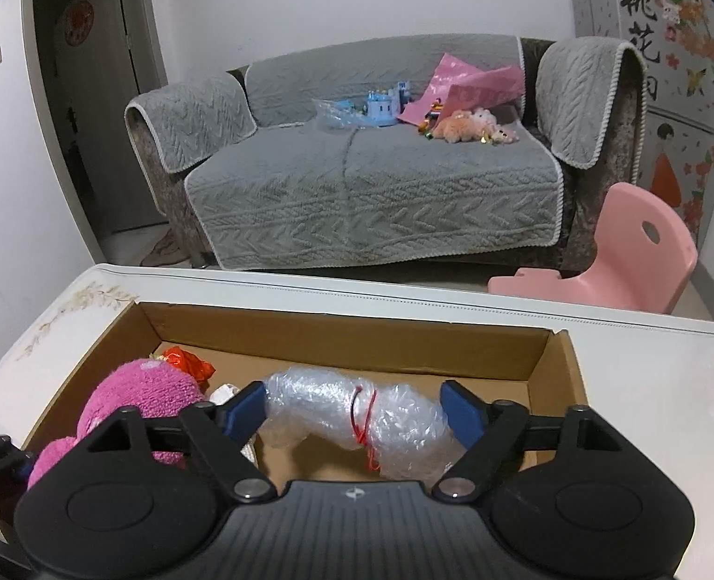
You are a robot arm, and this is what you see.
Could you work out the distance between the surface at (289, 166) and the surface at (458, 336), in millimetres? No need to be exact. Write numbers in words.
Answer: nine hundred millimetres
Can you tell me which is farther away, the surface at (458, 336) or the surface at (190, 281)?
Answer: the surface at (190, 281)
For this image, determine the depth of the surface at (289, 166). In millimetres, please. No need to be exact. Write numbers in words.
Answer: nine hundred fifty-six millimetres
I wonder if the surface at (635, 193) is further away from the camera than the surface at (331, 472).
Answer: yep
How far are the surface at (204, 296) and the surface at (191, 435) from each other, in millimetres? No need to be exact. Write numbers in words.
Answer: two hundred seventy-six millimetres
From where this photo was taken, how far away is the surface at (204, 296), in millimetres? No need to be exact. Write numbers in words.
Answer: three hundred twenty-three millimetres
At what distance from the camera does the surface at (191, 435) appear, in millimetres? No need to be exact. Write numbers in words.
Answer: seventy-three millimetres
